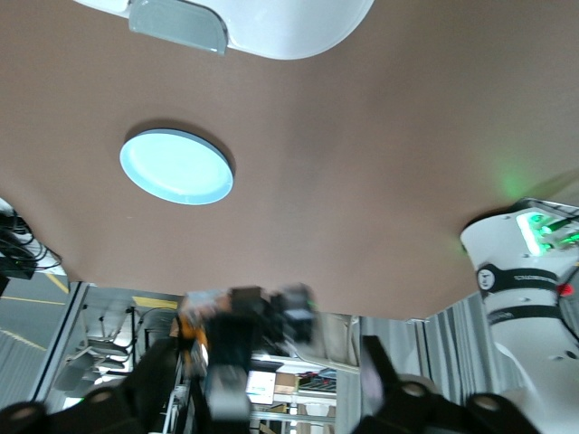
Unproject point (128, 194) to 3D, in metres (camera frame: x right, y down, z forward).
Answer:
(-0.323, -0.047, 0.688)

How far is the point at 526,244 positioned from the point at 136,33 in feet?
2.230

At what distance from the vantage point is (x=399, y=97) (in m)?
0.458

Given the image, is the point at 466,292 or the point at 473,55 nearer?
the point at 473,55

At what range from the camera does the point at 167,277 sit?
1042 millimetres

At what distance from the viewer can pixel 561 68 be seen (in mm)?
410

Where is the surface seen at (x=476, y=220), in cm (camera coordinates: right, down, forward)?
(36.7, 0.3, 69.1)

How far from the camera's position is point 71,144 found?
57.2 centimetres

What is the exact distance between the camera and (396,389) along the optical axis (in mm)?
109

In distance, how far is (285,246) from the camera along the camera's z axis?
83.0 centimetres

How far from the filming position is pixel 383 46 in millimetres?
400

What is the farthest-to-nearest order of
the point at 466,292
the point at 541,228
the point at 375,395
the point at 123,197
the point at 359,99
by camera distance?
1. the point at 466,292
2. the point at 123,197
3. the point at 541,228
4. the point at 359,99
5. the point at 375,395

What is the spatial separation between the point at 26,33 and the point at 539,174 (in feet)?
2.465

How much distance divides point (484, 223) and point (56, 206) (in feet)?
2.868

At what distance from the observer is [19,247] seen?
916mm

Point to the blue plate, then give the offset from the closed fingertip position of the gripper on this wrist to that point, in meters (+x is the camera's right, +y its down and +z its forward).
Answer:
[175,167], offset (-0.190, -0.148, 0.443)

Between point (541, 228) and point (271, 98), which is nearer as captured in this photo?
point (271, 98)

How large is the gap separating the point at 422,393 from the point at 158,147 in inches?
21.73
